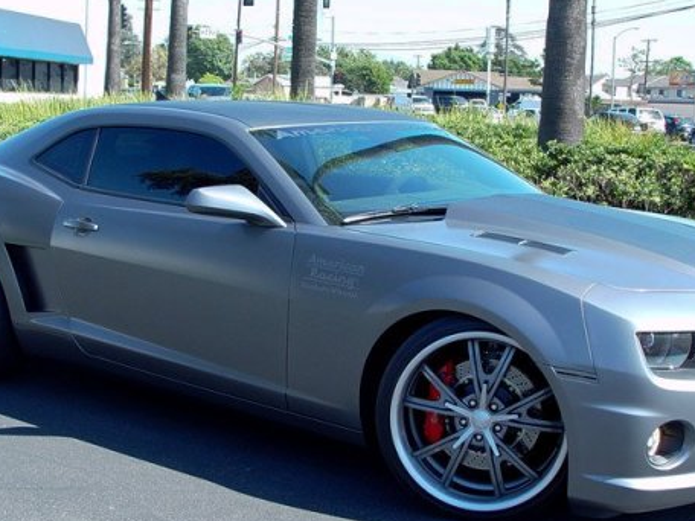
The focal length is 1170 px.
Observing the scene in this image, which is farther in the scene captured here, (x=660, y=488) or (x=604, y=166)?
(x=604, y=166)

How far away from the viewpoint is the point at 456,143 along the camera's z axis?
5.87 m

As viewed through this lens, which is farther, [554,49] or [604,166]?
[554,49]

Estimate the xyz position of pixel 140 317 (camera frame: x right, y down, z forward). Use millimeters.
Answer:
(-926, 257, 5252)

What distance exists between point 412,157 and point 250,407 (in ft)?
4.55

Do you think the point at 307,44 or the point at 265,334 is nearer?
the point at 265,334

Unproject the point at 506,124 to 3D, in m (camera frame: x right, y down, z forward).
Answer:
(1.92, -1.64, 14.05)

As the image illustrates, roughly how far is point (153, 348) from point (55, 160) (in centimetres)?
125

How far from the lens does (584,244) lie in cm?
442

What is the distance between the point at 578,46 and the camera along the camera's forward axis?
1102 centimetres

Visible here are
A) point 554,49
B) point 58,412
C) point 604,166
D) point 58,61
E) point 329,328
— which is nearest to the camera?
point 329,328

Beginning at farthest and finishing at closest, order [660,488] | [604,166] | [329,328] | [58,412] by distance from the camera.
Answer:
[604,166] → [58,412] → [329,328] → [660,488]

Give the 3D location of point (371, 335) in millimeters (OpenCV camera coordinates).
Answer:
(89, 285, 4398)

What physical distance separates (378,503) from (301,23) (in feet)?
40.3

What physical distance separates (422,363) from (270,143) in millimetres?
1334

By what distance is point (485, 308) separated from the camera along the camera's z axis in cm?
407

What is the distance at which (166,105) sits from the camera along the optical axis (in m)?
5.72

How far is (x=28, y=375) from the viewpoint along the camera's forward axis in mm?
6371

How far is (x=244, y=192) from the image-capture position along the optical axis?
478cm

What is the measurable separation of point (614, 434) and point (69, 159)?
3.20 metres

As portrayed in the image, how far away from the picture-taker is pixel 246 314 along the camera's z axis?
4812 millimetres

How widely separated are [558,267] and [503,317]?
29 cm

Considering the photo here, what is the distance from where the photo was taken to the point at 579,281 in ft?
13.1
